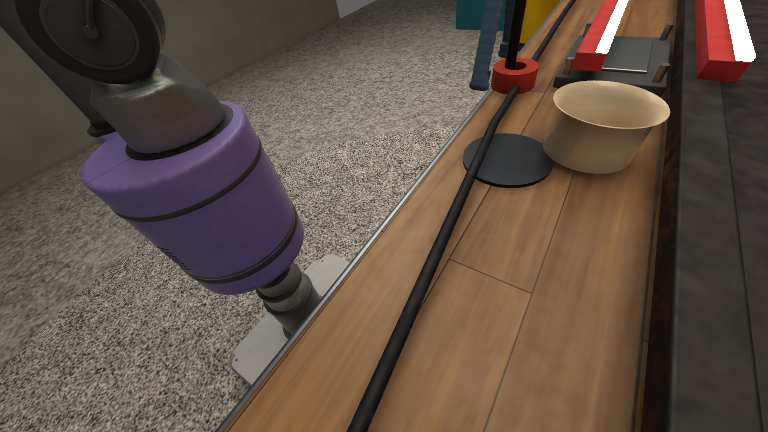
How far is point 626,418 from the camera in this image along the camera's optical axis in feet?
0.96

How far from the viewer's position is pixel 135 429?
116.8 centimetres

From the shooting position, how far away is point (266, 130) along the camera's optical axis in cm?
271.3

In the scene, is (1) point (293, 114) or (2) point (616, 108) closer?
(2) point (616, 108)

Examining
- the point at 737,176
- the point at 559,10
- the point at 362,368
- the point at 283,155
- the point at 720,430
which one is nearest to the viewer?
the point at 720,430

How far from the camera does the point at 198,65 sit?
3.55 m

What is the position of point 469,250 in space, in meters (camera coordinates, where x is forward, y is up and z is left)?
(0.454, -0.054, -0.133)

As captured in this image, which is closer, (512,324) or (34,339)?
(512,324)

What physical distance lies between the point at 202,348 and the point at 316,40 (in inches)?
176.77

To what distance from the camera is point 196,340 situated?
4.563 feet

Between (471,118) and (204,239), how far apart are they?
0.64 metres

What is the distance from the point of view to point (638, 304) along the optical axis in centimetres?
36.5

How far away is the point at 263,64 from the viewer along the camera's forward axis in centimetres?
401.3

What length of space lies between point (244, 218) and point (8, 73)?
360.3cm

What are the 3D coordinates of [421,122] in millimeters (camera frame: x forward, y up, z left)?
(2428, 776, -311)

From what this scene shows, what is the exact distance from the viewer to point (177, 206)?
487 millimetres

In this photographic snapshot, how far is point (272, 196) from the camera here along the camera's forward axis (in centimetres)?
63.0

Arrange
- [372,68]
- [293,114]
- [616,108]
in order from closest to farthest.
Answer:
1. [616,108]
2. [293,114]
3. [372,68]

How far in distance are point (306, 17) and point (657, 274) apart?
548.3 centimetres

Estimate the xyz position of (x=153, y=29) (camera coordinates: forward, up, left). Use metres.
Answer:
(0.412, 0.262, 0.324)

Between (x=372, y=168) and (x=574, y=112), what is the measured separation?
1.59m

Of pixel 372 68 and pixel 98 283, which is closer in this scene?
pixel 98 283

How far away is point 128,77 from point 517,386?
66.3cm
